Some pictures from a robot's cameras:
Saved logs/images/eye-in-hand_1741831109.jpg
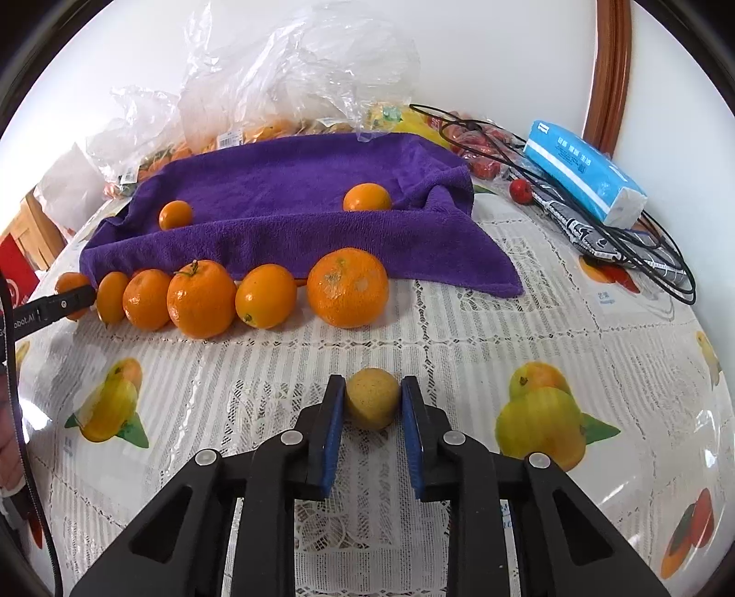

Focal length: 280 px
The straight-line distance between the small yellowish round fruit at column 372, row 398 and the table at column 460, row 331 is 6.9 centimeters.
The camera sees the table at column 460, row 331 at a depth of 15.0 centimeters.
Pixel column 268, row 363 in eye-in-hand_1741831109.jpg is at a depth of 13.6 centimeters.
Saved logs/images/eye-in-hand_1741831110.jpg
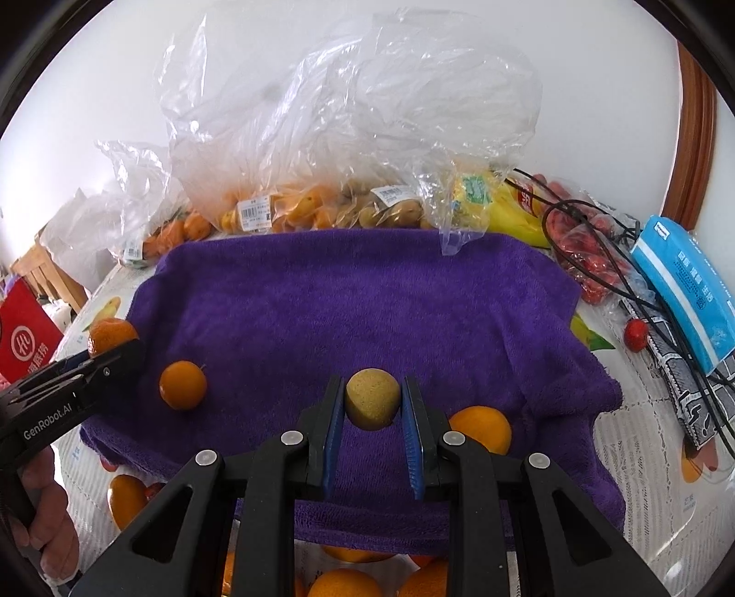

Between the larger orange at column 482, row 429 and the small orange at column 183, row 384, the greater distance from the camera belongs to the small orange.
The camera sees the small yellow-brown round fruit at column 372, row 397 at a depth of 10.6 centimeters.
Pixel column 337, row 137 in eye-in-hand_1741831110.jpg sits 21.1 centimeters from the camera.
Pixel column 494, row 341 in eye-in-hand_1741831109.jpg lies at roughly 14.5 centimeters from the camera.
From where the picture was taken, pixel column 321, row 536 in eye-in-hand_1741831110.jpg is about 8.5 centimeters away.
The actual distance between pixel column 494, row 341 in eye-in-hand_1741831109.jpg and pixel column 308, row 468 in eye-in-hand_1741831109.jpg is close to 11.7 centimeters.
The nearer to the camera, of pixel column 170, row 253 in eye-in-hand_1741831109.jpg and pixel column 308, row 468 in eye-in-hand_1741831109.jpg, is pixel column 308, row 468 in eye-in-hand_1741831109.jpg.
